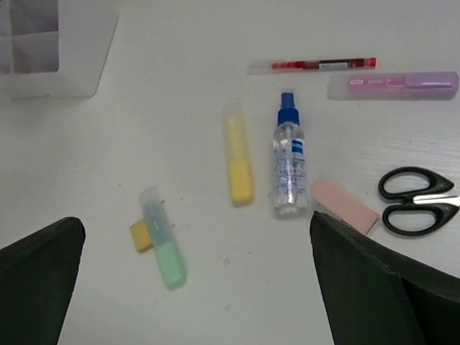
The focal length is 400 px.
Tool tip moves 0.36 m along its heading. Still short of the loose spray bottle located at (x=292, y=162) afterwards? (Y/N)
N
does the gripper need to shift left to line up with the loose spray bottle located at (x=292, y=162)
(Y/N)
N
